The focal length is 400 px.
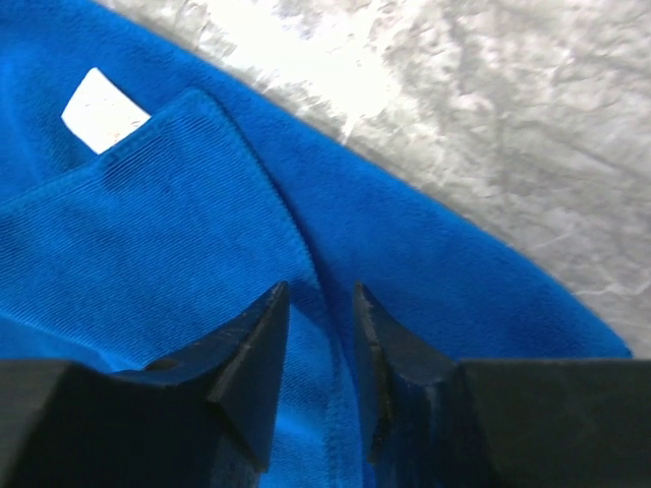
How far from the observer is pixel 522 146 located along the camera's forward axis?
137mm

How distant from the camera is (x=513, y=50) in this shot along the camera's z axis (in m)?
0.130

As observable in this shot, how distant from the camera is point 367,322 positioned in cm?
10.2

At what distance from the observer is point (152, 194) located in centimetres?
16.0

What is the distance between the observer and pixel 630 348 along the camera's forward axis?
0.145 m

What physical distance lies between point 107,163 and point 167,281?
5.3 cm

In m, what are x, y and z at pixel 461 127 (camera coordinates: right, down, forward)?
(0.045, -0.040, 0.139)

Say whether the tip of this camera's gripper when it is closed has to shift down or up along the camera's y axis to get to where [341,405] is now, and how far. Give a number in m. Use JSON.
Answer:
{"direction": "down", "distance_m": 0.049}

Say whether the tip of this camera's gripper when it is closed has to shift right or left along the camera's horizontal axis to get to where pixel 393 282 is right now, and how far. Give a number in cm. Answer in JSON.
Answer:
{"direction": "right", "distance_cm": 2.8}

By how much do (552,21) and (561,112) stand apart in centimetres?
2.8

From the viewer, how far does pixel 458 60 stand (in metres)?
0.134

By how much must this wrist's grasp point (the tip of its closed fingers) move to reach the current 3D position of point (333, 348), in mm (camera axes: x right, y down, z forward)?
(5, 24, 10)

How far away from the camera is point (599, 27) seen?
0.404 ft

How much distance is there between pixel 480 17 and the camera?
0.425 ft

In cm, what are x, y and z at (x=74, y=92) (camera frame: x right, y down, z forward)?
(-10.5, -6.1, 16.1)

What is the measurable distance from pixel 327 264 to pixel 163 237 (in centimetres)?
6.8

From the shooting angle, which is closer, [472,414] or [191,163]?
[472,414]

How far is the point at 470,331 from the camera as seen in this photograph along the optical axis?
14.8 cm

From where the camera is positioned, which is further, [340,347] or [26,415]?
[340,347]

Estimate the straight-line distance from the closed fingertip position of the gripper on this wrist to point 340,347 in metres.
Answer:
0.028

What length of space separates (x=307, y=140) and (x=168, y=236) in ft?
0.227

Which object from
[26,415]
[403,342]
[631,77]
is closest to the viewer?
[26,415]

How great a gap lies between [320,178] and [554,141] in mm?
81

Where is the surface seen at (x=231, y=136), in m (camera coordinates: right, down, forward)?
(-0.038, -0.040, 0.151)

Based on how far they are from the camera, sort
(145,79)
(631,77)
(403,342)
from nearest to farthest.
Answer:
(403,342) → (631,77) → (145,79)

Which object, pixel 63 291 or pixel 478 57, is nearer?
pixel 478 57

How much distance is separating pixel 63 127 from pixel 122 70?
3.7cm
